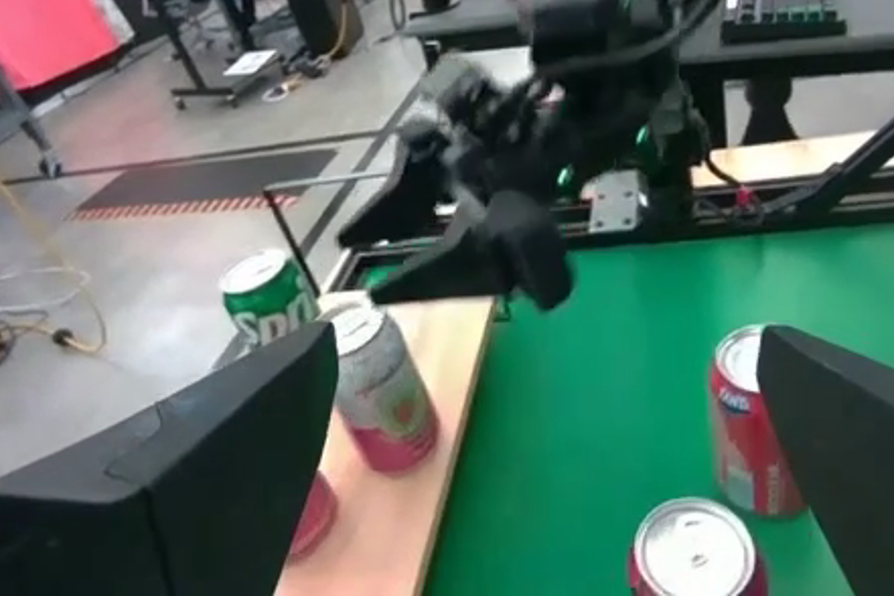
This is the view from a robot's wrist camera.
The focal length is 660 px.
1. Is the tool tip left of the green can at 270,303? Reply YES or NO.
NO
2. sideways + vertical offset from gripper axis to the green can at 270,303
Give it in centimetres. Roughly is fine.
Left 18 centimeters, down 17 centimeters
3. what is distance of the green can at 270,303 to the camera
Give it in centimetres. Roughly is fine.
About 51 centimeters
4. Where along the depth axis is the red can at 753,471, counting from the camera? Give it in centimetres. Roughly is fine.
About 40 centimeters
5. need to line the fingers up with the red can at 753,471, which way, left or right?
Right
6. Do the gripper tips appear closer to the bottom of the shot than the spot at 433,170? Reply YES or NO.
YES
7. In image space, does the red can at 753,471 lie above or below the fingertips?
Below
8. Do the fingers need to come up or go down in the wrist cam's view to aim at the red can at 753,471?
Down
